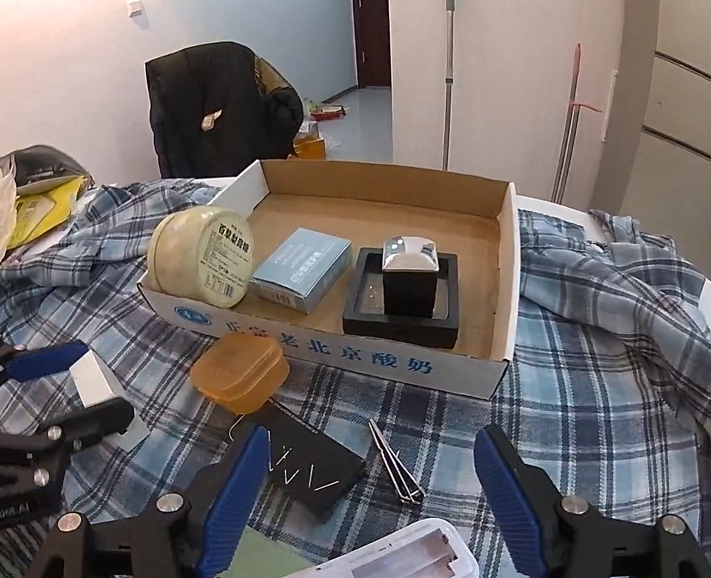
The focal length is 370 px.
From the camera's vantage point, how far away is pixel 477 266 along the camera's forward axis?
26.9 centimetres

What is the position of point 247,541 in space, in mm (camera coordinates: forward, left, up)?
(139, 53, -116)

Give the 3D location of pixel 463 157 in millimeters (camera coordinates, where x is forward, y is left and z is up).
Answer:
(1542, -473, 592)

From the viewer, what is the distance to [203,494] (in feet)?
0.242

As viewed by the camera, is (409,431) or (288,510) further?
(409,431)

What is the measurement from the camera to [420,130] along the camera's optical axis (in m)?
1.548

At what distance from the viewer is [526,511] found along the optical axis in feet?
0.222

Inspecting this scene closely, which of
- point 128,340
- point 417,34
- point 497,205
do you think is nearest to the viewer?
point 128,340

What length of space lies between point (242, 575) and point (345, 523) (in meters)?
0.056

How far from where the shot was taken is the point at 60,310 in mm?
276

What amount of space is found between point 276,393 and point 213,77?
1425mm

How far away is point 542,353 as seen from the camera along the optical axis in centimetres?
21.2

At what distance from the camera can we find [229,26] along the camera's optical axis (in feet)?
6.416

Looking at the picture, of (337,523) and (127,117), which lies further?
(127,117)

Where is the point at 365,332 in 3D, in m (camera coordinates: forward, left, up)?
(0.219, -0.006, -0.025)

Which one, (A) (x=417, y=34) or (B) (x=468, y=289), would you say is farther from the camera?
(A) (x=417, y=34)

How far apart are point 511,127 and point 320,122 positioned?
1989 mm

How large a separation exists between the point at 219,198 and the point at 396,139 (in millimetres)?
1510

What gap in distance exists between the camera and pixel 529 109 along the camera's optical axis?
127.7 cm

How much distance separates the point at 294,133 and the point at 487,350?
1422mm

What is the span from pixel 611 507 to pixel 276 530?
170 mm

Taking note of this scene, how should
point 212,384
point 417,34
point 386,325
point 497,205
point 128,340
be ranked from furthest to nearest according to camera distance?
point 417,34 → point 497,205 → point 128,340 → point 386,325 → point 212,384

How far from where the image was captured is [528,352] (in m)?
0.214
